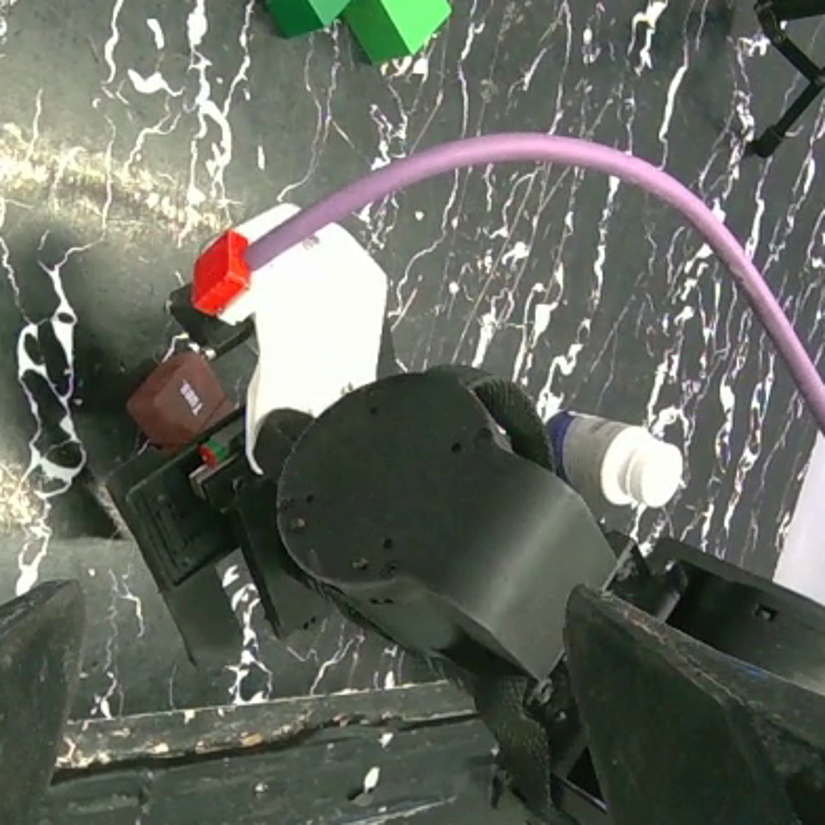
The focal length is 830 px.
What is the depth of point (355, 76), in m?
0.408
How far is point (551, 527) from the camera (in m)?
0.174
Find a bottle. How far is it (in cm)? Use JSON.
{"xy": [607, 460], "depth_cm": 50.5}
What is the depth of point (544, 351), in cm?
54.0
